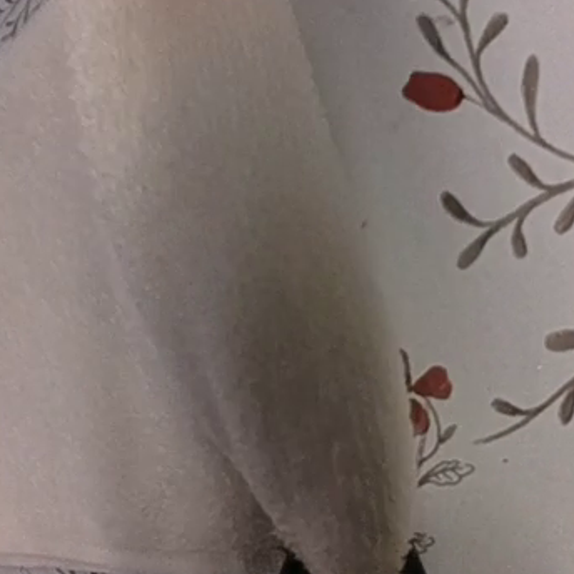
Using the camera on my hand, how far up or down is the cream terry towel at pixel (109, 342) from where I point?
0.8 in up
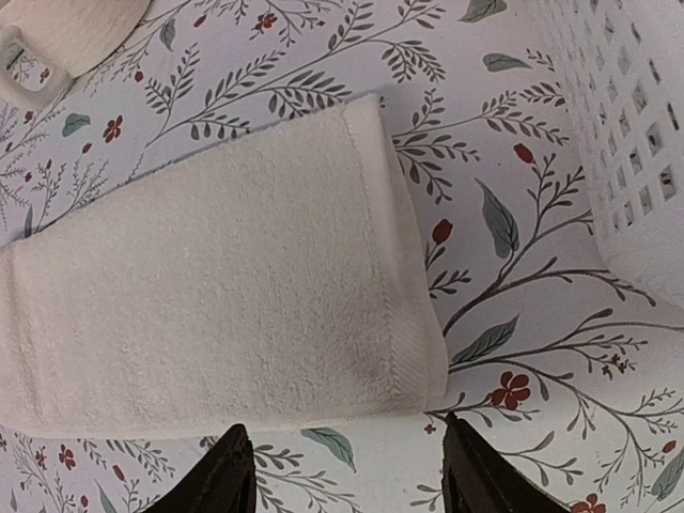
Using the camera on my hand, how far up or down is the cream terry towel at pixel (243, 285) from where I point?
0.6 in up
